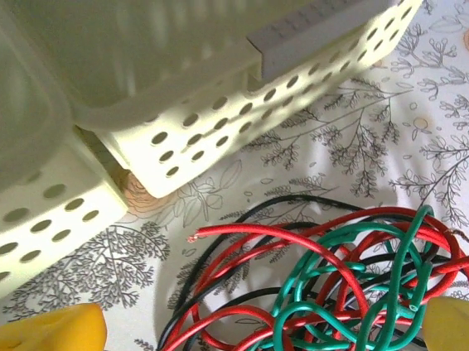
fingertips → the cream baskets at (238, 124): 10 centimeters.
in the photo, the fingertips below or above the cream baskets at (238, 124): Below.
